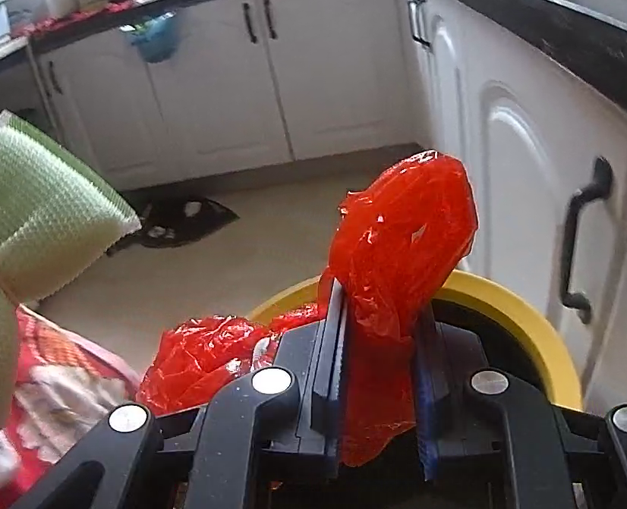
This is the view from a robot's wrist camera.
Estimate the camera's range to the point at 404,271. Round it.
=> roughly 10 centimeters
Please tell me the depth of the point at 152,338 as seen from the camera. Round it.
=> roughly 116 centimeters
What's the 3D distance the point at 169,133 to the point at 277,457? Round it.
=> roughly 158 centimeters
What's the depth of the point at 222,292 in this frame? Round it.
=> roughly 126 centimeters
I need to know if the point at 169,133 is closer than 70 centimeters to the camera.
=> no
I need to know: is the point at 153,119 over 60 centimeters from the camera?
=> yes
